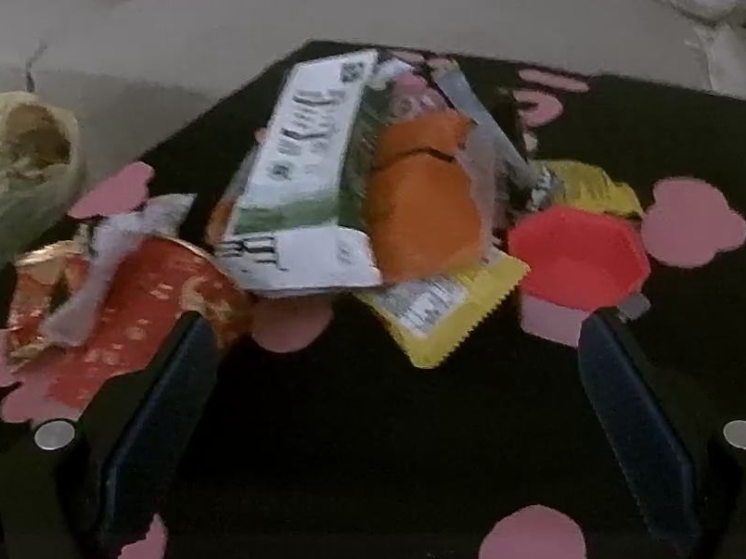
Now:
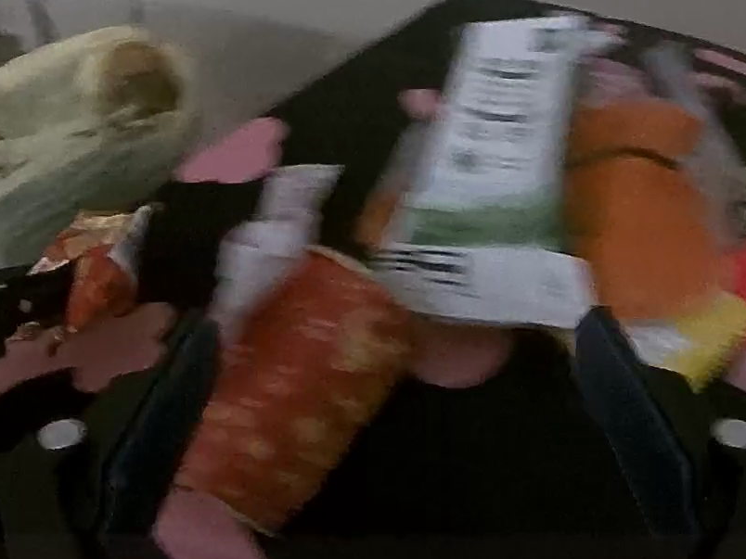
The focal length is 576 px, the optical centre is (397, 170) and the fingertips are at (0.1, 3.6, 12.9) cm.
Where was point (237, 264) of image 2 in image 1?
[100, 242]
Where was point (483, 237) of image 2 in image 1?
[292, 224]
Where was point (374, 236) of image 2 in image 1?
[217, 234]
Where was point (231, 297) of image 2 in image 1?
[95, 268]
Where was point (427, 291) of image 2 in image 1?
[253, 270]
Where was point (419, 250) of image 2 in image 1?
[245, 238]
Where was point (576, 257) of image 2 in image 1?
[362, 231]
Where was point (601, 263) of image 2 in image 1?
[388, 237]
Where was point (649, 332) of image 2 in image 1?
[433, 287]
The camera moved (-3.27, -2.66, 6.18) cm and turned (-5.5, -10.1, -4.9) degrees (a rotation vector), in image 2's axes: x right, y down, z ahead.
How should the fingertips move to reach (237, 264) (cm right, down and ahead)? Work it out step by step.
Match in image 1: (100, 242)
Lens distortion: noticeable, but triangulation still works here
Corrected for the turn = (100, 242) rotated by (5.5, 10.1, 4.9) degrees = (218, 164)
Disparity in y = 164 - 264 = -100 px
Pixels from centre = 164 - 170 = -6 px
Depth = (focal length * move down - pixels from centre * move ahead) / disparity = (576 * (-2.66) - (-6) * 6.18) / (-100) = (-1532.16 - (-37.08)) / (-100) = -1495.08 / (-100) = 15.0 cm
Right of the camera: about -4.3 cm
Down from the camera: about 2.5 cm
From the fingertips = (right, down, depth) - fingertips = (-4.3, 2.5, 15.0) - (0.1, 3.6, 12.9) = (-4.4, -1.1, 2.1) cm
Between the fingers? no
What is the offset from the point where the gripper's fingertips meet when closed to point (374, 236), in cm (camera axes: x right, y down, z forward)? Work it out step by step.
Match in image 1: (217, 234)
Lens distortion: small
Corrected for the turn = (217, 234) rotated by (5.5, 10.1, 4.9) degrees = (322, 166)
Disparity in y = 166 - 236 = -70 px
Pixels from centre = 166 - 170 = -4 px
Depth = (focal length * move down - pixels from centre * move ahead) / disparity = (576 * (-2.66) - (-4) * 6.18) / (-70) = (-1532.16 - (-24.72)) / (-70) = -1507.44 / (-70) = 21.5 cm
Right of the camera = (x - centre x) * depth / focal length = (374 - 397) * 21.5 / 576 = -0.9 cm
Down from the camera = (y - centre y) * depth / focal length = (236 - 170) * 21.5 / 576 = 2.5 cm
From the fingertips = (right, down, depth) - fingertips = (-0.9, 2.5, 21.5) - (0.1, 3.6, 12.9) = (-1.0, -1.1, 8.6) cm
Between the fingers? no
